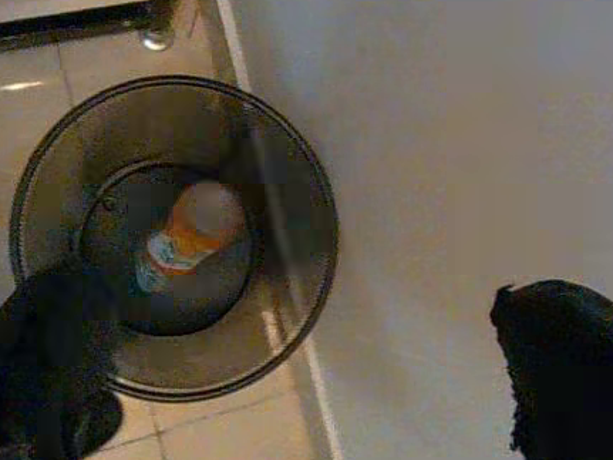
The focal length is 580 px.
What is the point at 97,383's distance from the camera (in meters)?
0.082

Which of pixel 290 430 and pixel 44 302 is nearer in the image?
pixel 44 302

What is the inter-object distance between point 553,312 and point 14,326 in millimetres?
77

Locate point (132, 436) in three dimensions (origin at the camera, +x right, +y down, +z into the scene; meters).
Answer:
(-0.194, 0.231, 0.629)

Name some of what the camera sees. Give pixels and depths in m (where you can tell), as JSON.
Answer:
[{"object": "bin", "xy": [293, 215]}, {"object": "bottle", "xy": [189, 235], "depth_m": 0.504}]

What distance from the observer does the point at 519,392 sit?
95 millimetres

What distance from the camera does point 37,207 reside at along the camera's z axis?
1.461ft

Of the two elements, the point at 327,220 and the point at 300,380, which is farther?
the point at 300,380

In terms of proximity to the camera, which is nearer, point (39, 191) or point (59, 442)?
point (59, 442)

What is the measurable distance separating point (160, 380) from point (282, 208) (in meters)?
0.208

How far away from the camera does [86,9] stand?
1.995ft

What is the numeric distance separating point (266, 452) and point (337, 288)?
0.941 ft

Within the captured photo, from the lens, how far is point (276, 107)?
0.523 metres

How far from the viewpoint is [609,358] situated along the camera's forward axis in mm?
77

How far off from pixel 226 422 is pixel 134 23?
1.505ft

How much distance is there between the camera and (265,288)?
2.070ft

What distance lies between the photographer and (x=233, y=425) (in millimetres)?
658

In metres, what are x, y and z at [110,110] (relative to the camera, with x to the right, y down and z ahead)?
(-0.164, -0.100, 0.477)
